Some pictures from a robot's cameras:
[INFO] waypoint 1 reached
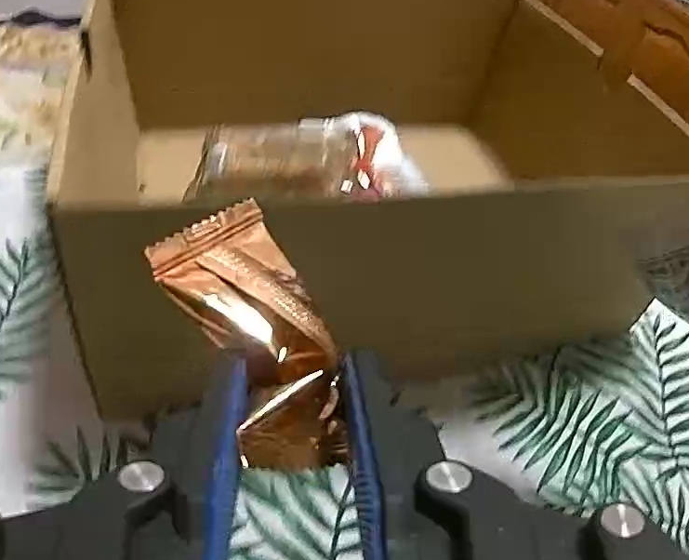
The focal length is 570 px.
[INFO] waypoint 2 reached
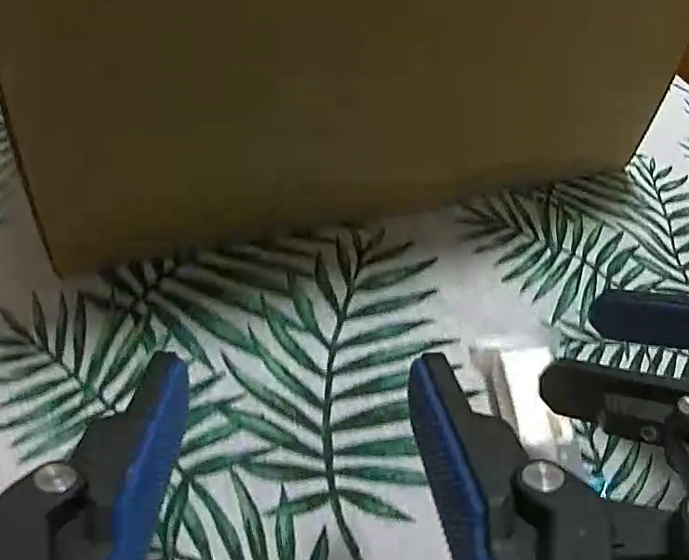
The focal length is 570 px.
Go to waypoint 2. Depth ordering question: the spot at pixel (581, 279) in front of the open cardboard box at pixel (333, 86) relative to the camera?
No
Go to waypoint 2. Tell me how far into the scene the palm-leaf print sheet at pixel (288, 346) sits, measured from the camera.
The camera is 0.206 m from the palm-leaf print sheet at pixel (288, 346).
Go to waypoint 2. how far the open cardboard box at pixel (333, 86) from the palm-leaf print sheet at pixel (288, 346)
Around 0.093 m, point to point.
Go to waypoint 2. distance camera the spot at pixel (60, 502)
0.072 m.
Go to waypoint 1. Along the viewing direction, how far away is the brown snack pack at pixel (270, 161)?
I'd say 0.349 m.
